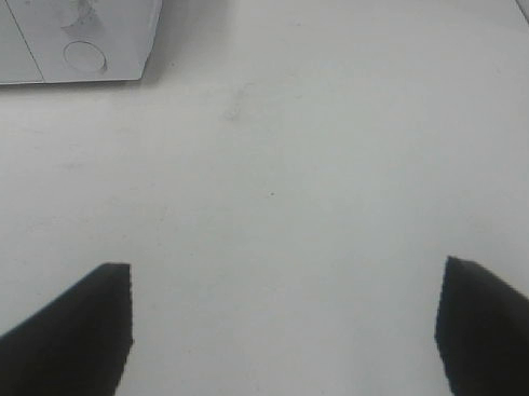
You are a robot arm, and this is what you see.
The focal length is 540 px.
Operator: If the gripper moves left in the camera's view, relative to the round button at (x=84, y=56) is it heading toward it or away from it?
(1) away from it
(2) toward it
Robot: (2) toward it
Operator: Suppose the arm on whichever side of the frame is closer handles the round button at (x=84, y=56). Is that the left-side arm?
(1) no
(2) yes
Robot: (2) yes
